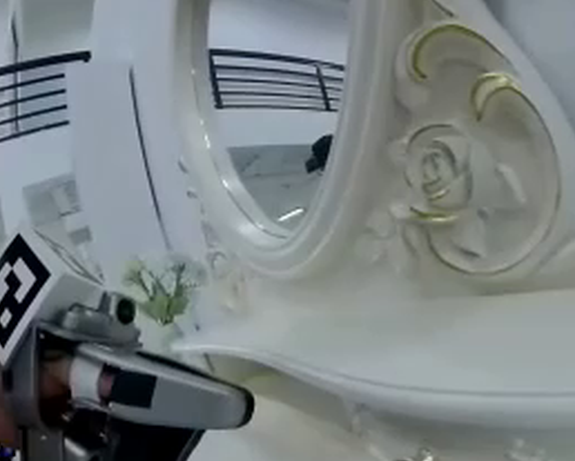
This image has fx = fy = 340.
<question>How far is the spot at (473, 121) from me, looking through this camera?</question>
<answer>8.3 inches or so.</answer>
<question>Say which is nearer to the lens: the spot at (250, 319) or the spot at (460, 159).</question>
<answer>The nearer one is the spot at (460, 159).</answer>
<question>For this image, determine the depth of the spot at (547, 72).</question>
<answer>The spot at (547, 72) sits about 7.5 inches away.</answer>
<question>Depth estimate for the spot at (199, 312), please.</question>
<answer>That's 31.5 inches.</answer>
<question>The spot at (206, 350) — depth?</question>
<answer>Maybe 18.9 inches.</answer>
